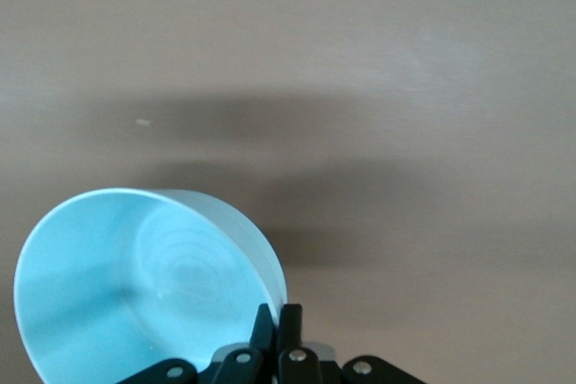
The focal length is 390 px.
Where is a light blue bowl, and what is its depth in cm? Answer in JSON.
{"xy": [134, 278], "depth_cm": 19.2}
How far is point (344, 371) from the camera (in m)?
0.111
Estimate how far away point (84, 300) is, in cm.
18.0
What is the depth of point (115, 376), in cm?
17.5
